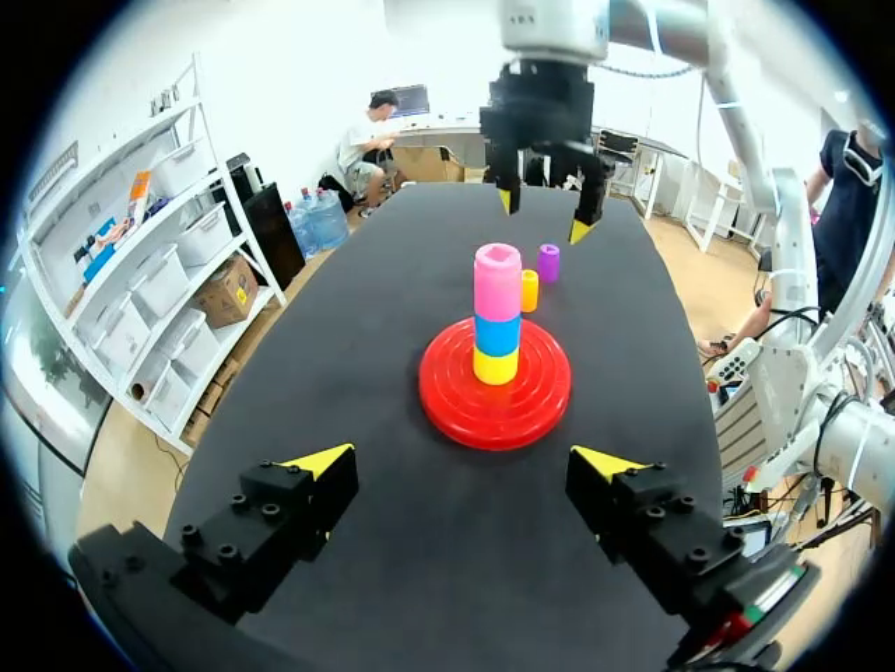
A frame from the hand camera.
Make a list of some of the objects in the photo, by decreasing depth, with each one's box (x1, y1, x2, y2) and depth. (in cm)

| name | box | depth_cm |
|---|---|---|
| computer monitor | [393, 85, 429, 118] | 216.1 |
| brown cardboard box | [392, 146, 466, 182] | 156.9 |
| white shelf | [171, 287, 274, 440] | 122.9 |
| brown cardboard box | [213, 357, 241, 388] | 121.8 |
| brown cardboard box | [196, 255, 259, 328] | 118.1 |
| yellow cylinder block | [522, 270, 538, 312] | 37.7 |
| yellow cylinder block | [473, 347, 519, 385] | 28.6 |
| red round plate | [420, 318, 572, 451] | 28.4 |
| pink cylinder block | [474, 244, 522, 322] | 20.8 |

